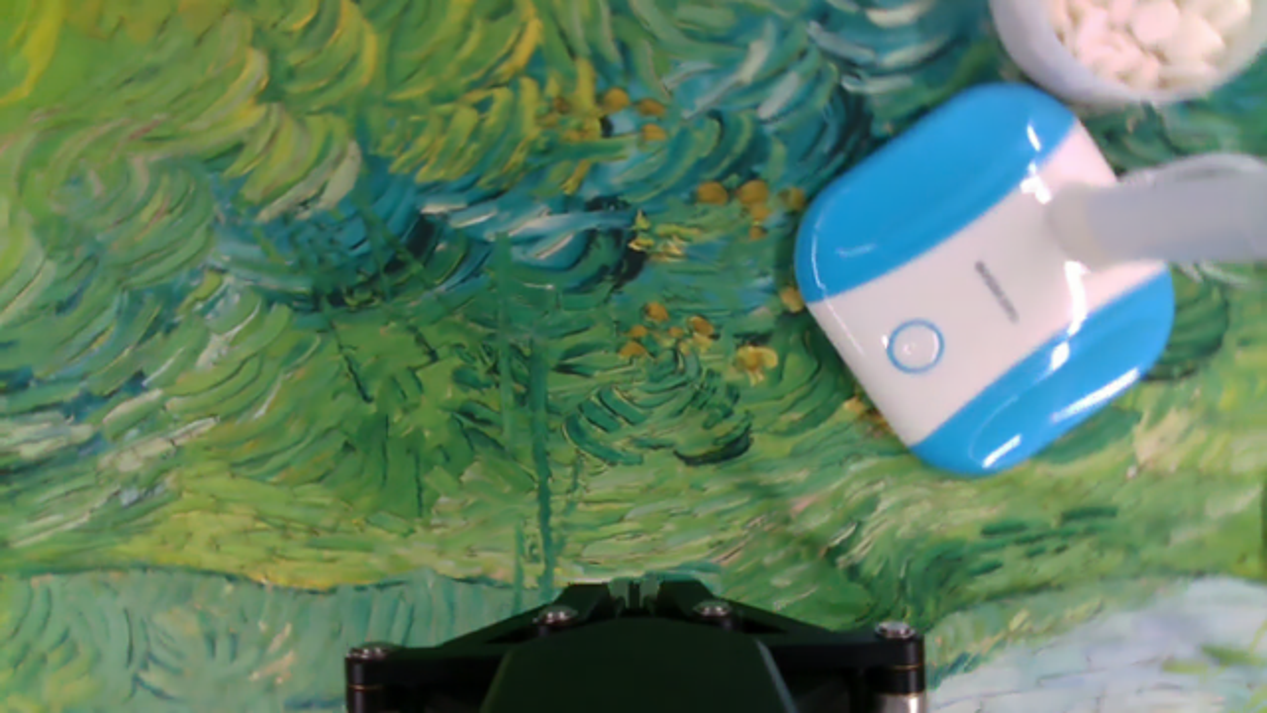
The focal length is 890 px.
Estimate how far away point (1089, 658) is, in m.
0.494
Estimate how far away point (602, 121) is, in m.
0.443
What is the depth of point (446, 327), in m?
0.451
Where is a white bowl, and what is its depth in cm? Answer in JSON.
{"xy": [1044, 60], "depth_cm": 42.1}
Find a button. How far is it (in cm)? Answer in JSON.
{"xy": [917, 337], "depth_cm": 44.0}
